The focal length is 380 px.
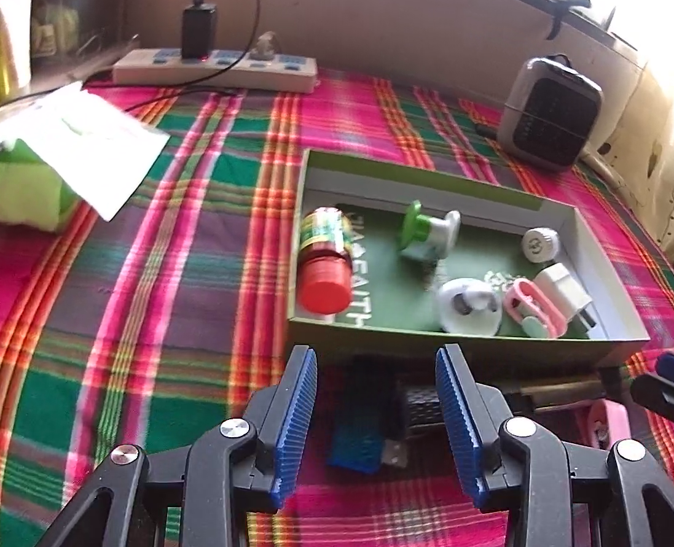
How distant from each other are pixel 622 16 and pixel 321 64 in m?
0.553

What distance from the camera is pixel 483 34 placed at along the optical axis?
47.8 cm

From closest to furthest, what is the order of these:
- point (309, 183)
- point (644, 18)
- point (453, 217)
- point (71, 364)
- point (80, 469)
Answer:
point (80, 469)
point (71, 364)
point (453, 217)
point (309, 183)
point (644, 18)

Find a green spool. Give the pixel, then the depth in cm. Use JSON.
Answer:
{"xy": [422, 230], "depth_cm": 23.5}

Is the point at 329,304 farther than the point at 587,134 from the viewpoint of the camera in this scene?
No

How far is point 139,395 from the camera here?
155 millimetres

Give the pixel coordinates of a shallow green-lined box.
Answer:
[436,336]

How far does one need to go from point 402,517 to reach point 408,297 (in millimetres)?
129

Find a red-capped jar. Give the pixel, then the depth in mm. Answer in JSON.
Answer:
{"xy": [324, 258], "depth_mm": 193}

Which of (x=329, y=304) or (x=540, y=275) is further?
(x=540, y=275)

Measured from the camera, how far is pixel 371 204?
0.282 metres

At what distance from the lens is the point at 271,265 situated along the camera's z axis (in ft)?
0.736

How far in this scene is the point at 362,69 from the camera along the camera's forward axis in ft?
1.760

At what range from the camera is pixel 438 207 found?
290 millimetres

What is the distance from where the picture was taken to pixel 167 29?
0.489 meters

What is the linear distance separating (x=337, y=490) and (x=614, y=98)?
0.728 m

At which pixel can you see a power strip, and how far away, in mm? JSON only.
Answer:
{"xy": [215, 65], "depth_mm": 378}

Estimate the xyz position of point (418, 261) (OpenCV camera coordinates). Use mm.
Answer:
(55, -8, 249)

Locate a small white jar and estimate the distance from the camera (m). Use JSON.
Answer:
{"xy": [540, 246], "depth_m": 0.261}

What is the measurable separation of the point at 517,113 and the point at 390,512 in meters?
0.423

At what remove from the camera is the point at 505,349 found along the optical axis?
178 mm

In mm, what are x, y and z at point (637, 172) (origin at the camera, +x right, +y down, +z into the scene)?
(541, -181, 508)
